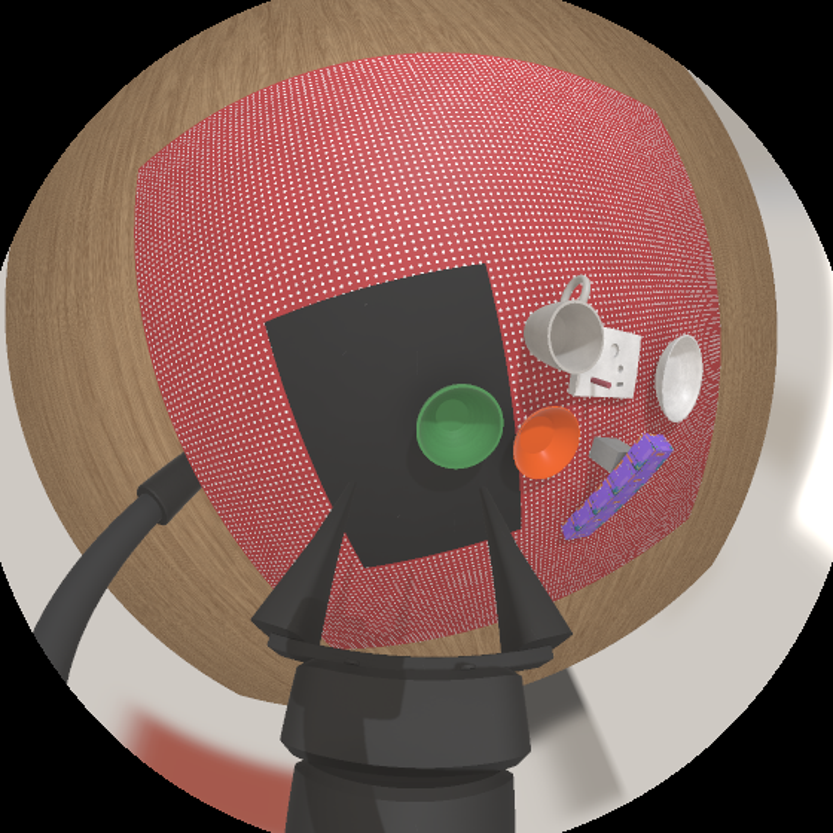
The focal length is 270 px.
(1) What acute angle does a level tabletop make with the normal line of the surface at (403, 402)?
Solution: 90°
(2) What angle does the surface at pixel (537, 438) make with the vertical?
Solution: 90°
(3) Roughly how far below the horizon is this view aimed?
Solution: 71°
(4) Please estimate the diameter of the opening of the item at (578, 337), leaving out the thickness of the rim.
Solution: 7.2 centimeters
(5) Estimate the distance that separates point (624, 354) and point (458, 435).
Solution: 27.0 centimeters
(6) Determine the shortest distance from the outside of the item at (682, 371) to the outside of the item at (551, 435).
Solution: 17.4 centimeters
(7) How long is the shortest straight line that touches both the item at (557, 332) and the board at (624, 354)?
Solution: 0.9 centimeters
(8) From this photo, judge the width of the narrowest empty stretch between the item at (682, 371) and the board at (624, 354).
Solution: 4.6 centimeters
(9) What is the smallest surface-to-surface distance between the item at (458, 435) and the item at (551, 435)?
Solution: 3.0 centimeters
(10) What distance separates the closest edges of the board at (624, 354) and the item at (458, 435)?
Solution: 12.4 centimeters
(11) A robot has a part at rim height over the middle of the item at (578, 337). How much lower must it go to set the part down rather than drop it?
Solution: 6.4 centimeters
